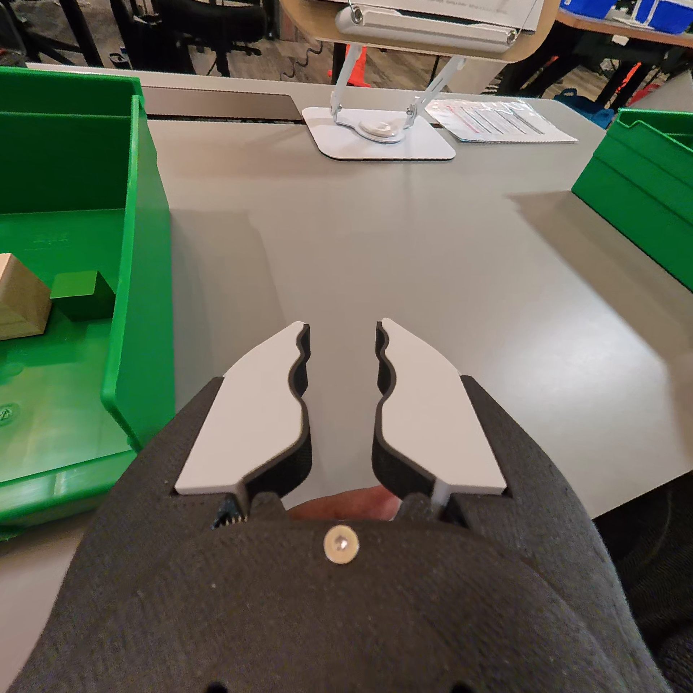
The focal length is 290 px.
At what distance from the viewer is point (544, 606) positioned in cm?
4.3

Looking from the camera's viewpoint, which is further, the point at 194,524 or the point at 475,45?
the point at 475,45

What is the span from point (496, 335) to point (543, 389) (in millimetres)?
59

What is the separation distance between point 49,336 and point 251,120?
421 millimetres

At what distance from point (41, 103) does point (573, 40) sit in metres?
2.708

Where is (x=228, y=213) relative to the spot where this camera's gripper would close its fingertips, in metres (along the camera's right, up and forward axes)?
(-0.126, 0.134, 0.170)

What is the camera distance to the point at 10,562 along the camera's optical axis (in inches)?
5.67

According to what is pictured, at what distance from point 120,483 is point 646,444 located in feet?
1.104

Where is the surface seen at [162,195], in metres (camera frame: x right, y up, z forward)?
(-0.163, 0.134, 0.257)

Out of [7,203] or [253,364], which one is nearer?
[253,364]

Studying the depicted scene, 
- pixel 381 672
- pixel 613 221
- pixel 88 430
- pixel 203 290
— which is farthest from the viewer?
pixel 613 221

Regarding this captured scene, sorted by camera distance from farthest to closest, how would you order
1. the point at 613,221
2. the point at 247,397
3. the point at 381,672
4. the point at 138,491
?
the point at 613,221, the point at 247,397, the point at 138,491, the point at 381,672

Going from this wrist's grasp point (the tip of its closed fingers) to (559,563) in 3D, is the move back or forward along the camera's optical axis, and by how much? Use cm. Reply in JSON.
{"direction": "back", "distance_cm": 9.4}

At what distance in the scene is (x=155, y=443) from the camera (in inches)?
2.85

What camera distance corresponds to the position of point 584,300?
0.319 m

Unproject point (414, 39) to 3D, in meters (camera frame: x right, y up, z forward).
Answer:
(0.075, 0.336, 0.319)

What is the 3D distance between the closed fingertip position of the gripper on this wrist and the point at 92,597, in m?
0.116

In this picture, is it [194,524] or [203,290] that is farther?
[203,290]

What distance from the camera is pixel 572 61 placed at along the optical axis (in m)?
2.145

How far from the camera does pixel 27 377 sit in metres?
0.190

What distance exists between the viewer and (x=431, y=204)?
382 millimetres

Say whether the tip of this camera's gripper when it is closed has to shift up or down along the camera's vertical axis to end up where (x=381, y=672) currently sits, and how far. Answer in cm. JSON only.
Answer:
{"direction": "down", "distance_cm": 5.2}

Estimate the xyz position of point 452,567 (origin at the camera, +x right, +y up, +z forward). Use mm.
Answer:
(17, -36, 47)

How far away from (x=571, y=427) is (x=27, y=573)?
0.350 metres

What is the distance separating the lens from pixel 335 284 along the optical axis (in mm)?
279

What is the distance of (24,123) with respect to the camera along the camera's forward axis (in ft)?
0.736

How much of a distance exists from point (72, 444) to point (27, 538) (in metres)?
0.047
